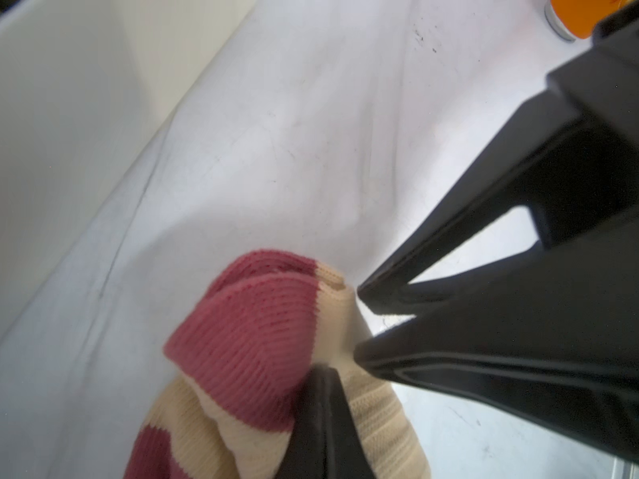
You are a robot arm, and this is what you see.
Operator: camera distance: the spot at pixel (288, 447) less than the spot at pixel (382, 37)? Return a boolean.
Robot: true
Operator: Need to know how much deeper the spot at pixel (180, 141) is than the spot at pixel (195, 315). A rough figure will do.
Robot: 6 centimetres
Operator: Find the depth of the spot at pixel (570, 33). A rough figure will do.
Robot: 28 centimetres
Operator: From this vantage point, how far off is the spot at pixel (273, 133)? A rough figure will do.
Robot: 15 centimetres
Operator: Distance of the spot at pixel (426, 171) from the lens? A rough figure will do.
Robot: 18 centimetres
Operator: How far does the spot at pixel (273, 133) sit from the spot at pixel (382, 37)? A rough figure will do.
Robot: 12 centimetres
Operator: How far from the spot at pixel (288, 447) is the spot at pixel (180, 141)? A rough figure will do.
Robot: 13 centimetres
